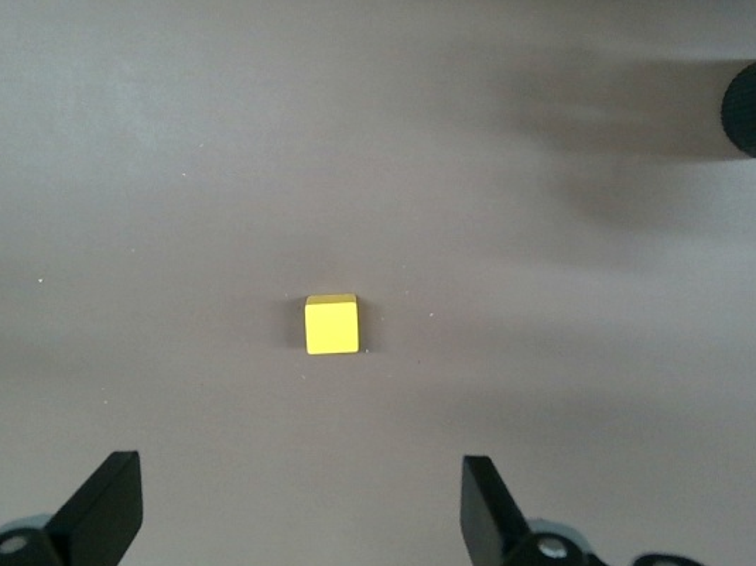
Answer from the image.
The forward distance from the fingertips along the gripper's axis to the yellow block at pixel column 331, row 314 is 0.358 m.
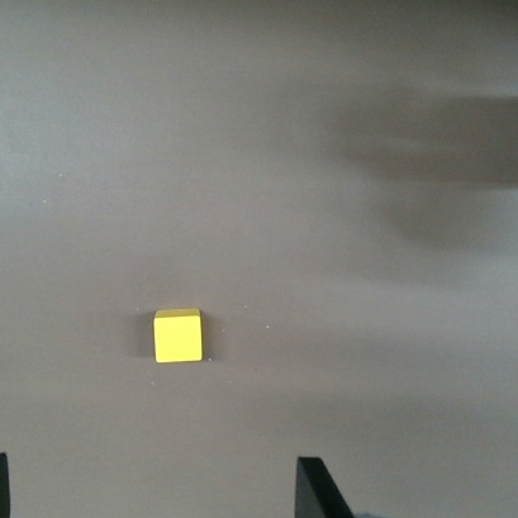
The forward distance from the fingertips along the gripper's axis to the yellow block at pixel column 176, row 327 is 0.359 m.
